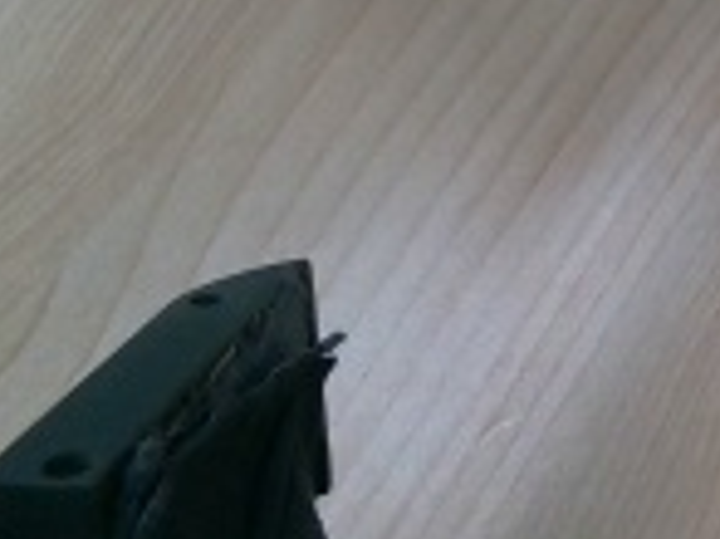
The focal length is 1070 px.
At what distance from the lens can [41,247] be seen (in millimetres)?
186

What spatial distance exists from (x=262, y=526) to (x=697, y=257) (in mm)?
114

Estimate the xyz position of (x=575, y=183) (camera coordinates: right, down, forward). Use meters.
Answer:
(0.037, -0.015, 0.179)

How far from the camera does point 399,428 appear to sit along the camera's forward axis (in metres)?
0.17

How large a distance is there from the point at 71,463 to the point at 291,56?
138 mm

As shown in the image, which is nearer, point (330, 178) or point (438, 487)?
point (438, 487)

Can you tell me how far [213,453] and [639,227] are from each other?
119 millimetres

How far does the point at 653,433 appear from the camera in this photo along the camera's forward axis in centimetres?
16.0

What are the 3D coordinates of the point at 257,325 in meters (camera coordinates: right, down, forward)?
(-0.007, 0.004, 0.080)

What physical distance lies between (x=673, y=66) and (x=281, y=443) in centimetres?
13.3

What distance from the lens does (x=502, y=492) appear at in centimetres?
16.0

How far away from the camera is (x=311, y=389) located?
8.5 centimetres

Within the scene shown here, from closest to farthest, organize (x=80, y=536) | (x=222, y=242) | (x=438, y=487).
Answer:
1. (x=80, y=536)
2. (x=438, y=487)
3. (x=222, y=242)

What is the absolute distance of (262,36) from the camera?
0.20m

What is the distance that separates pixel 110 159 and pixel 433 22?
6.0 centimetres

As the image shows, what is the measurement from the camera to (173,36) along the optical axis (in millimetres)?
200

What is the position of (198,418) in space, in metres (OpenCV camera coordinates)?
(-0.010, 0.010, 0.071)

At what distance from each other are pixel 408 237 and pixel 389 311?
0.01 metres

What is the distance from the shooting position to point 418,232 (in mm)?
179

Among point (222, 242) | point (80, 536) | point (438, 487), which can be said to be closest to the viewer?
point (80, 536)

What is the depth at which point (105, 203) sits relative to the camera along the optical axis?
0.19 metres

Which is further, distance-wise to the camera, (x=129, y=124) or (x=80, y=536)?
(x=129, y=124)

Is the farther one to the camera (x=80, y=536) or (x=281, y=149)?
(x=281, y=149)
